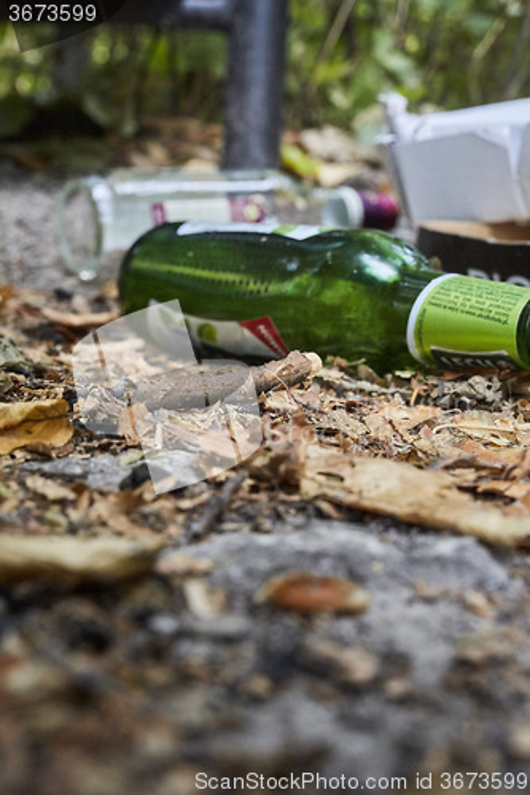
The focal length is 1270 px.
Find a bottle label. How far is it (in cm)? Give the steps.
Location: (253, 228)
Opposite edges: (179, 228), (328, 228)
Span in the image = 328 - 179 = 149 px
True span: about 7.1 cm
Distance from the camera = focal length * true span / span in the image = 1270 * 7.1 / 149 = 60.5 cm
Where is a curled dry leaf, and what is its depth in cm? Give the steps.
Location: (314, 593)
Opposite edges: (260, 589), (368, 598)
Span in the image = sqrt((368 - 260)^2 + (598 - 589)^2) = 108 px
True span: about 3.1 cm
Distance from the camera = focal length * true span / span in the image = 1270 * 3.1 / 108 = 36.5 cm
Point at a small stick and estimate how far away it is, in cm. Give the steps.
Location: (214, 508)
Opposite edges: (188, 541), (244, 469)
Span in the image = sqrt((244 - 188)^2 + (541 - 469)^2) = 91 px
True span: about 2.9 cm
Distance from the camera = focal length * true span / span in the image = 1270 * 2.9 / 91 = 40.5 cm
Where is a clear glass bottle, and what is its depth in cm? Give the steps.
Location: (198, 201)
Opposite edges: (58, 217), (392, 197)
Span in the image = sqrt((392 - 58)^2 + (217 - 197)^2) = 335 px
True span: about 21.0 cm
Distance from the camera = focal length * true span / span in the image = 1270 * 21.0 / 335 = 79.6 cm
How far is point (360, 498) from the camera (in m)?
0.411
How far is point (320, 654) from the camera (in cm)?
34.1
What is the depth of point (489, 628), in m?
0.357
